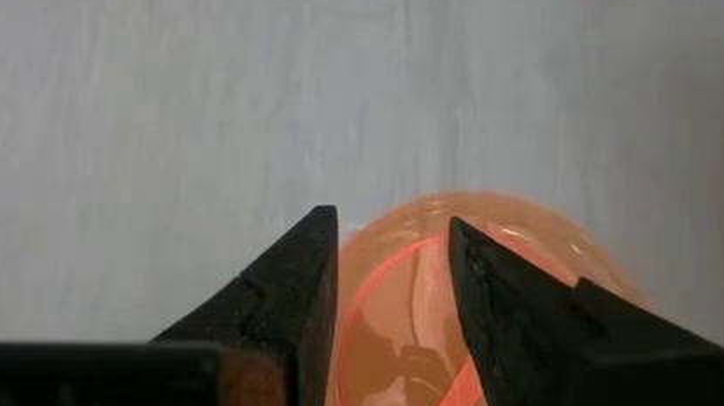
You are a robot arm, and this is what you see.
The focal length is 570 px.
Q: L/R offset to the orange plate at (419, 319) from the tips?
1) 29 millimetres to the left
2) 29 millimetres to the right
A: 2
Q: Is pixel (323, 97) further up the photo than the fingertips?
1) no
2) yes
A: 2
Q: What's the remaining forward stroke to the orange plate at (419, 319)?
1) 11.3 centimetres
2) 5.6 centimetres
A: 1
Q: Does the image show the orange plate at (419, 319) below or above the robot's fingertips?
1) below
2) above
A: 1
